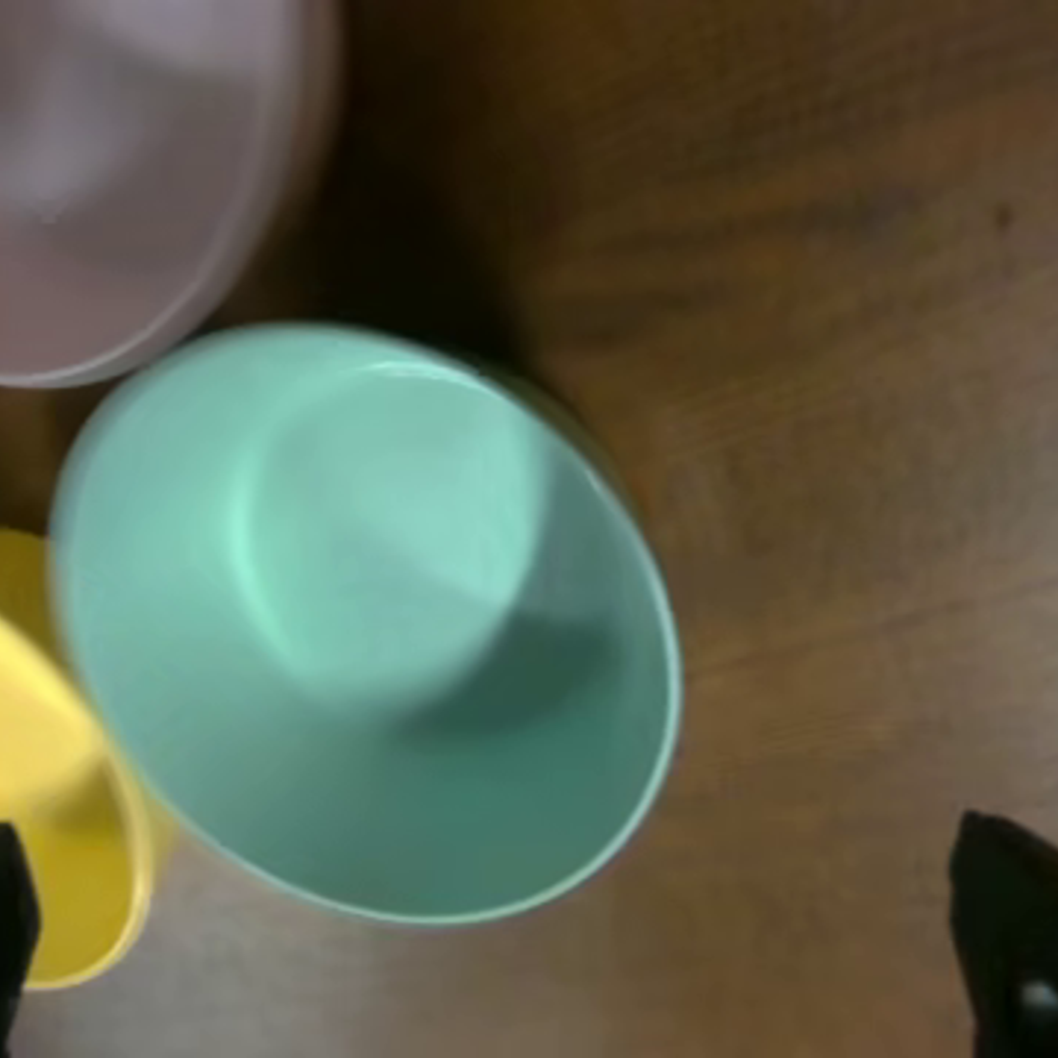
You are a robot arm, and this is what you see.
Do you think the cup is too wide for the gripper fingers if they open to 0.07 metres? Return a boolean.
true
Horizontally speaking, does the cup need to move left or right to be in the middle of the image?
right
